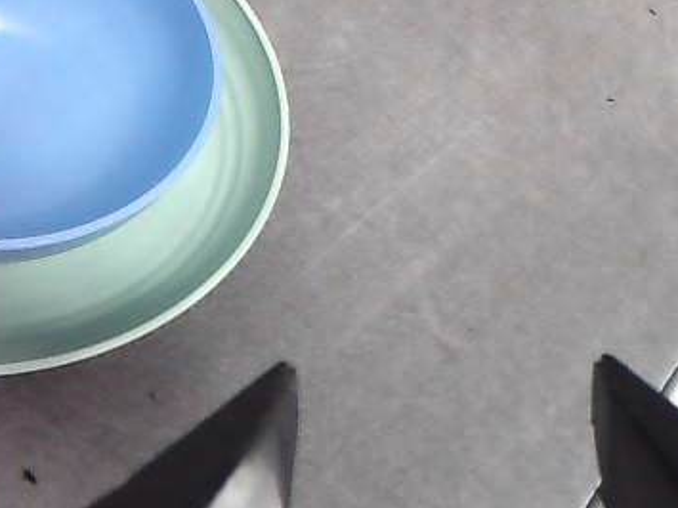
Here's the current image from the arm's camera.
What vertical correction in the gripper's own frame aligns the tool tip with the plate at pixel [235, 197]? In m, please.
The gripper should go 0.046 m down.
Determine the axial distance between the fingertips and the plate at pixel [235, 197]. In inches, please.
I'd say 7.3 in.
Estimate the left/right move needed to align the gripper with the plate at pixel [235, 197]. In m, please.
Around 0.078 m to the left.
